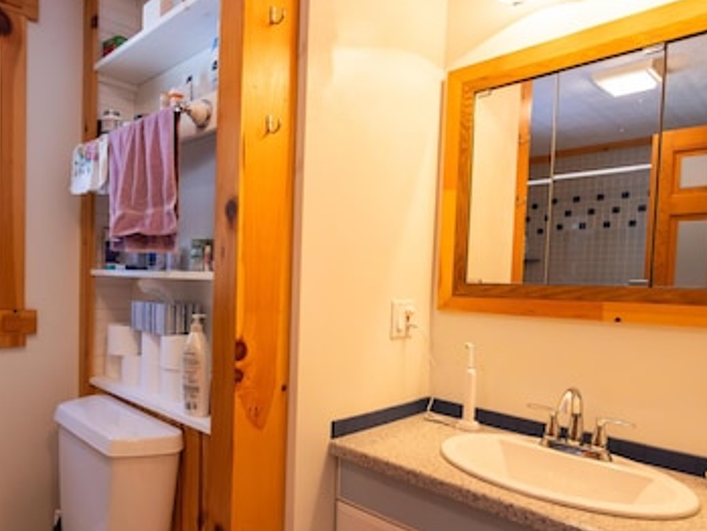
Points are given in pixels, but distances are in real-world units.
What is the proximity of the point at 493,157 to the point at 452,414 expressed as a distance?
32.5 inches

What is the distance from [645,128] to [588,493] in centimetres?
92

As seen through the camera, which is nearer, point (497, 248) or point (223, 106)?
point (223, 106)

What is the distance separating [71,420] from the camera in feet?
4.24

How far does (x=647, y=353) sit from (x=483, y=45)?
1.01 m

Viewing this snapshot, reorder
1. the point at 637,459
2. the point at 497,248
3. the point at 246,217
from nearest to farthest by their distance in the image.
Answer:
the point at 246,217
the point at 637,459
the point at 497,248

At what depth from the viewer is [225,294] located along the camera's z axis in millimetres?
1155

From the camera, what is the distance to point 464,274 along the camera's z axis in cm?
168

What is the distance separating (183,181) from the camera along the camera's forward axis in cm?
171

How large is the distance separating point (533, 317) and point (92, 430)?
132 centimetres

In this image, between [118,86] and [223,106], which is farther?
[118,86]

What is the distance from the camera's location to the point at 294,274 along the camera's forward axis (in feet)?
4.16

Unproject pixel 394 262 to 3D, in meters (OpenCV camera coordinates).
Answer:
(0.10, 0.00, 1.58)

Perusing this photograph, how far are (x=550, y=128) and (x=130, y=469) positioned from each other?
1.52m

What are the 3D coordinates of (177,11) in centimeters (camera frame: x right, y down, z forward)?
(-52, -73, 138)

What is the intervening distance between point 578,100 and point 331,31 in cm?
72

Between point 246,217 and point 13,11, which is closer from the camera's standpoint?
point 246,217

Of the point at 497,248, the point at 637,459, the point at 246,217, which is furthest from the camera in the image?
the point at 497,248

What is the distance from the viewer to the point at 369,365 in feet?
4.87

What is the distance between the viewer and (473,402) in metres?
1.55

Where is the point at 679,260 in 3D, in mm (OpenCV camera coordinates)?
(748, 1, 1396)

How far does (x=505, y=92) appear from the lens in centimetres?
167

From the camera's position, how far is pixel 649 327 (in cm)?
142
